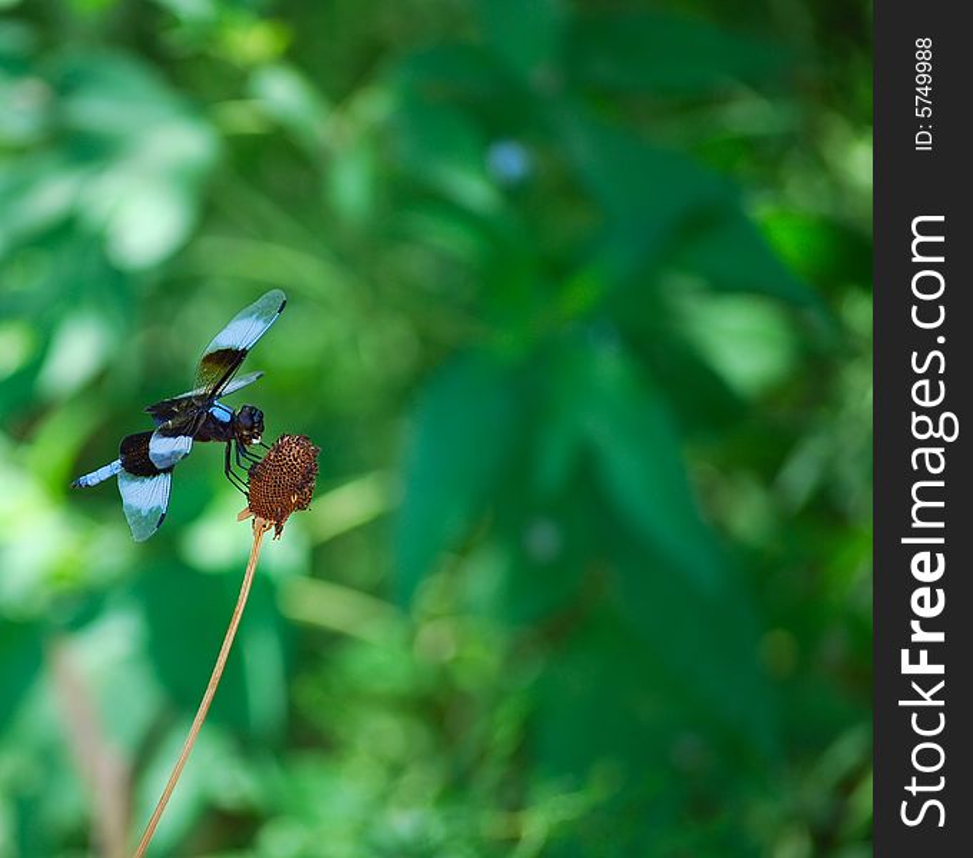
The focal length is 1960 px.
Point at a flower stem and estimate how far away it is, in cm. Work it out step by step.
Location: (211, 688)
Endpoints: (142, 857), (268, 525)
Size in the image = √((268 − 142)² + (857 − 525)²) = 355 px
Real size ≈ 6.6 cm
Depth = focal length × real size ÷ size in the image = 1960 × 6.6 ÷ 355 = 36.4 cm
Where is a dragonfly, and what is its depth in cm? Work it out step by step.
Location: (195, 423)
Endpoints: (126, 518), (286, 298)
Size in the image = √((286 − 126)² + (518 − 298)²) = 272 px
Real size ≈ 5.4 cm
Depth = focal length × real size ÷ size in the image = 1960 × 5.4 ÷ 272 = 38.9 cm
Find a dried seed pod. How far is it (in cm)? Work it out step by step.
Location: (282, 481)
Endpoints: (263, 519), (305, 435)
Size in the image = √((305 − 263)² + (519 − 435)²) = 94 px
Real size ≈ 1.8 cm
Depth = focal length × real size ÷ size in the image = 1960 × 1.8 ÷ 94 = 37.5 cm
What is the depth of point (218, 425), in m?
0.40
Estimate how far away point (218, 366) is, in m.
0.39
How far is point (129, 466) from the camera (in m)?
0.39
